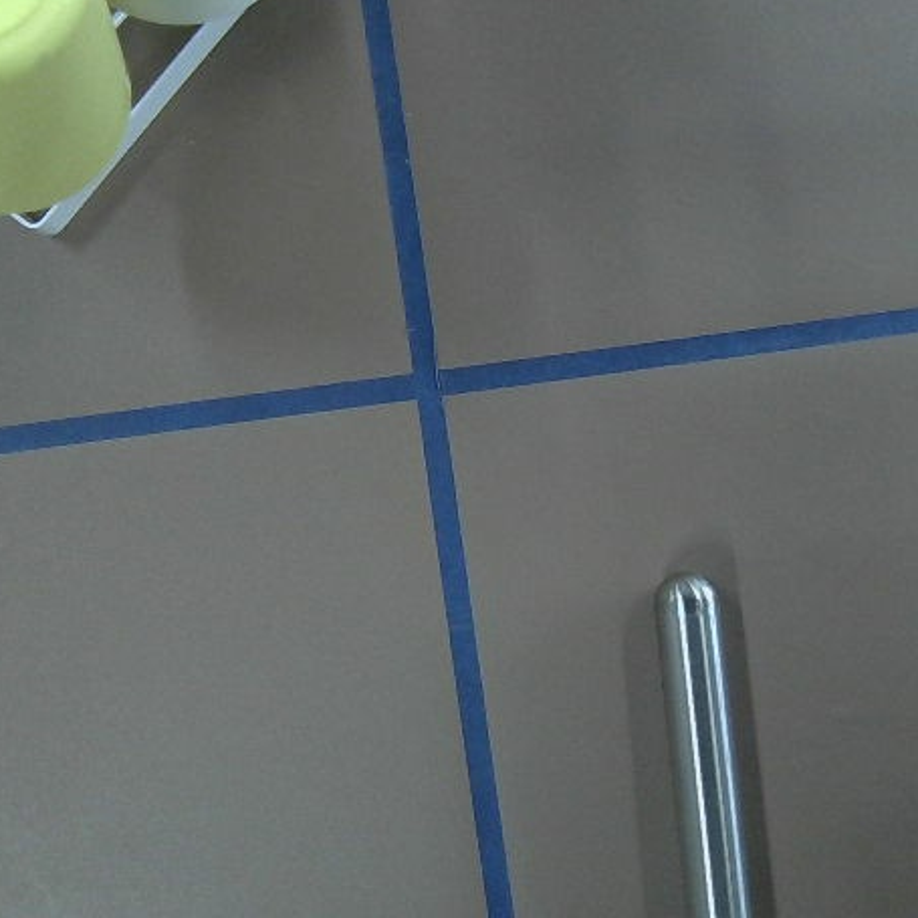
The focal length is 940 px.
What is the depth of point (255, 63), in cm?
34.5
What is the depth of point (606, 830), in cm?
36.2
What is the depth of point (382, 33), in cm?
34.8
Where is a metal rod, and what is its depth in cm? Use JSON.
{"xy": [693, 664], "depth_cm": 35.0}
